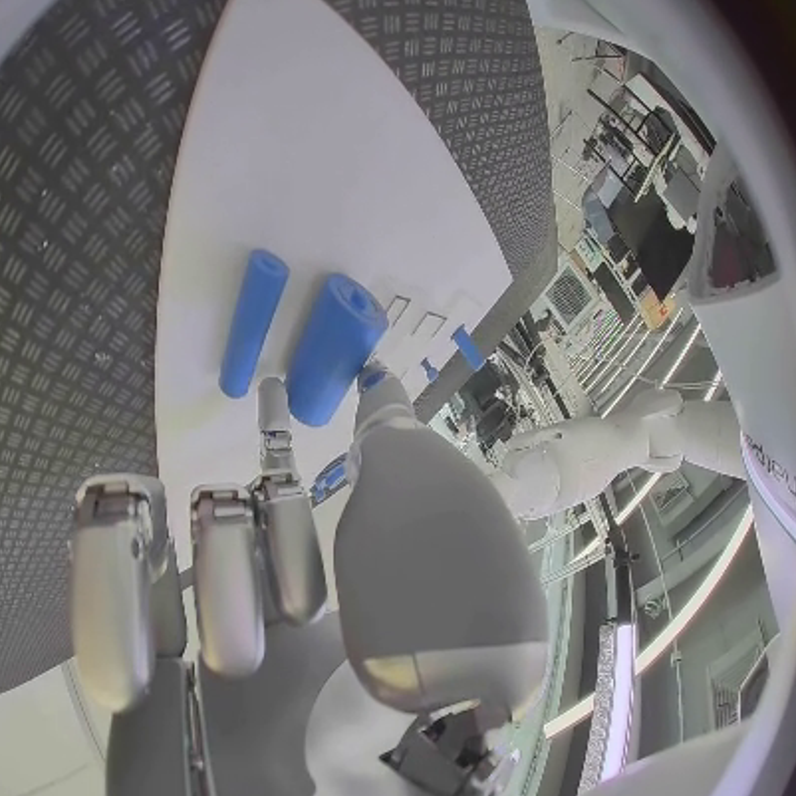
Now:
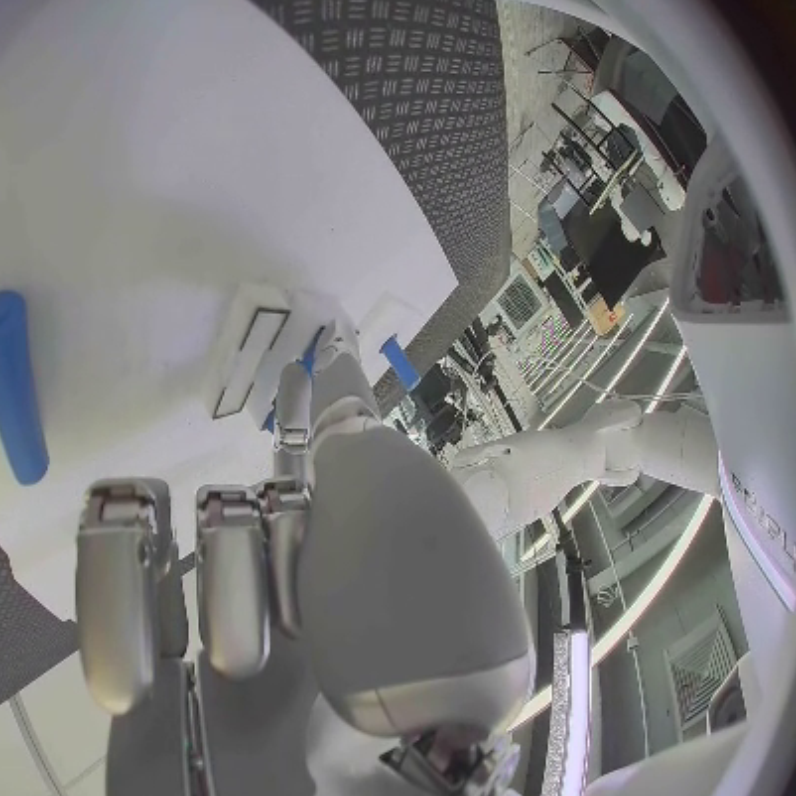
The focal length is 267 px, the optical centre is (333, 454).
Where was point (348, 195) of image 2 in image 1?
[445, 218]
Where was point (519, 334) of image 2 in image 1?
[569, 329]
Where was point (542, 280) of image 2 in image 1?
[592, 272]
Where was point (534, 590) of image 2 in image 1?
[582, 594]
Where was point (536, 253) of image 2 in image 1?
[584, 243]
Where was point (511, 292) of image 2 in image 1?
[559, 285]
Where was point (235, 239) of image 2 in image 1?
[383, 245]
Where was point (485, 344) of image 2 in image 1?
[536, 338]
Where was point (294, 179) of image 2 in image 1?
[419, 209]
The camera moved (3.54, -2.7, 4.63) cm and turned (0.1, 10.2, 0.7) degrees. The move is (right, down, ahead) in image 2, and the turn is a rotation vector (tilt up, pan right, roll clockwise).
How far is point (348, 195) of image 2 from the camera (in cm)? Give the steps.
In image 1: (445, 218)
Lens distortion: too large to triangulate
Depth ≈ 9.0 cm
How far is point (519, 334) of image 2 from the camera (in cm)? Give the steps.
In image 1: (569, 329)
Lens distortion: too large to triangulate
Depth ≈ 200.7 cm
